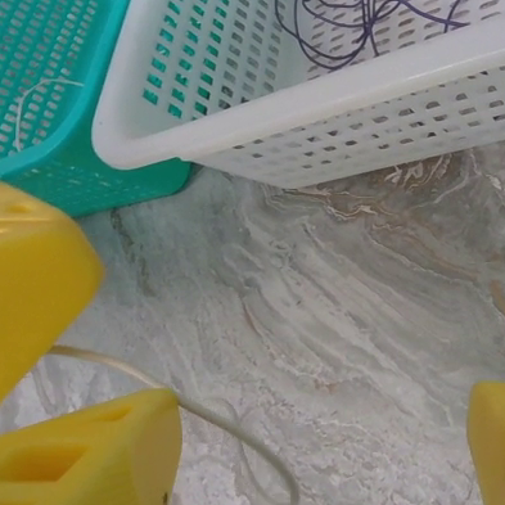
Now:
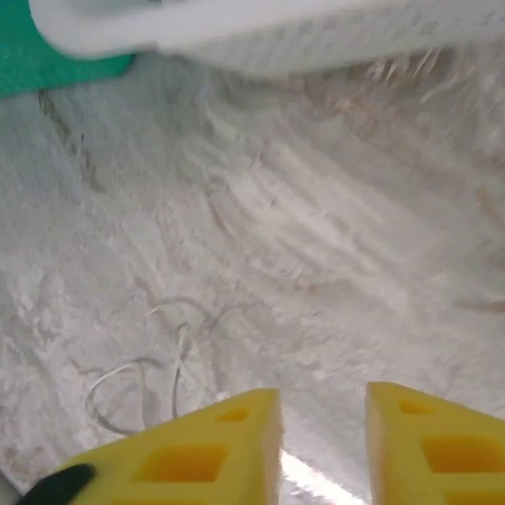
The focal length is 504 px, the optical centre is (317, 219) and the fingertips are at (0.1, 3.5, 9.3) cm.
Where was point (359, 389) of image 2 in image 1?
[373, 496]
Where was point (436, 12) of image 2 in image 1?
[432, 111]
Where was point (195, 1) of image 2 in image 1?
[210, 118]
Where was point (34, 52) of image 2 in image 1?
[103, 174]
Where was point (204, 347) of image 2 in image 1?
[227, 448]
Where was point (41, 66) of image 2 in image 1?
[110, 186]
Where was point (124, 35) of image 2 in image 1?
[156, 147]
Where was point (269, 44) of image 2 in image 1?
[280, 149]
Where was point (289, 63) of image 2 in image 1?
[308, 170]
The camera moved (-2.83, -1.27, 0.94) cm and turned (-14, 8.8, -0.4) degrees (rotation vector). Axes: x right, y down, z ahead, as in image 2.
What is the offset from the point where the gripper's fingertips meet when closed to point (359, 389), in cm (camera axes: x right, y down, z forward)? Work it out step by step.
Same point in image 1: (373, 496)
Lens distortion: small
Without the rotation = (373, 496) rotated by (14, -8.8, 0.4) degrees = (292, 351)
Disparity in x = 292 - 359 = -67 px
Pixels from centre = 292 - 317 = -25 px
Depth = (focal length · move right - pixels from centre · move ahead) / disparity = (504 · (-2.83) - (-25) · 0.94) / (-67) = (-1426.32 - (-23.5)) / (-67) = -1402.82 / (-67) = 20.9 cm
Right of the camera = (x - centre x) · depth / focal length = (359 - 317) · 20.9 / 504 = 1.7 cm
Down from the camera = (y - centre y) · depth / focal length = (389 - 219) · 20.9 / 504 = 7.0 cm
From the fingertips = (right, down, depth) - fingertips = (1.7, 7.0, 20.9) - (0.1, 3.5, 9.3) = (1.6, 3.5, 11.6) cm
Would the fingertips close on that exact spot? no
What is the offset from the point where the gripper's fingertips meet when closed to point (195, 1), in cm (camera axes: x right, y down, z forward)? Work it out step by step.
Same point in image 1: (210, 118)
Lens distortion: small
Without the rotation = (210, 118) rotated by (14, -8.8, 0.4) degrees = (113, -30)
Disparity in x = 113 - 195 = -82 px
Pixels from centre = 113 - 317 = -204 px
Depth = (focal length · move right - pixels from centre · move ahead) / disparity = (504 · (-2.83) - (-204) · 0.94) / (-82) = (-1426.32 - (-191.76)) / (-82) = -1234.56 / (-82) = 15.1 cm
Right of the camera = (x - centre x) · depth / focal length = (195 - 317) · 15.1 / 504 = -3.7 cm
Down from the camera = (y - centre y) · depth / focal length = (1 - 219) · 15.1 / 504 = -6.5 cm
From the fingertips = (right, down, depth) - fingertips = (-3.7, -6.5, 15.1) - (0.1, 3.5, 9.3) = (-3.8, -10.0, 5.8) cm
Would the fingertips close on that exact spot? no
